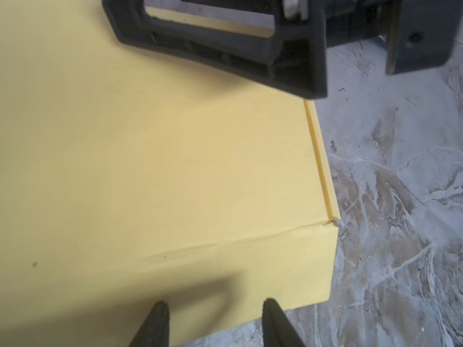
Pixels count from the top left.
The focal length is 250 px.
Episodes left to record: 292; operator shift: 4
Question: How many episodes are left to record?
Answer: 292 episodes

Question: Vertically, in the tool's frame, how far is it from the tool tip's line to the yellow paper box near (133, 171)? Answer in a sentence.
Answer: The vertical component of the yellow paper box near (133, 171)'s offset from the gripper axis, in the wrist image, is 4.5 cm up.

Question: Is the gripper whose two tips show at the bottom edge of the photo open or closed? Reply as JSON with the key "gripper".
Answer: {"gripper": "open"}

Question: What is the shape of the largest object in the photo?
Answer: It is a flat, rectangular shape with straight edges.

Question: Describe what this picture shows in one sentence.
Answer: A yellow box-like object with a folded edge lies on a grey marbled surface, with a black mechanical part above it and two dark gripper tips at the bottom of the view.

